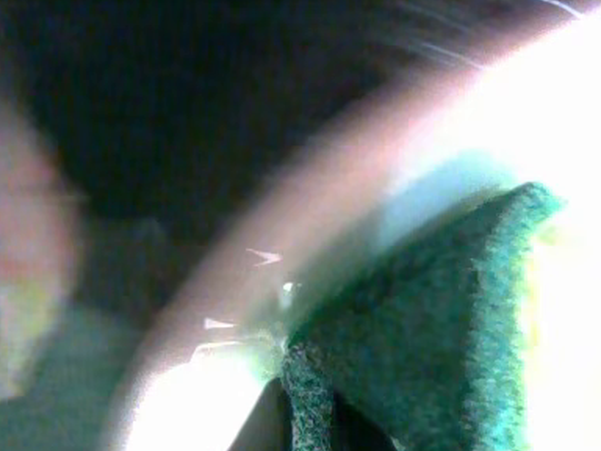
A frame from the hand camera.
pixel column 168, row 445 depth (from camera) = 10.8 cm
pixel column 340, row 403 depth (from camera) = 8.0 cm
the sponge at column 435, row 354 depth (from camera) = 8.8 cm
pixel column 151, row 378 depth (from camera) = 9.6 cm
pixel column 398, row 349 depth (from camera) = 8.9 cm
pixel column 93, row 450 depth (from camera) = 10.5 cm
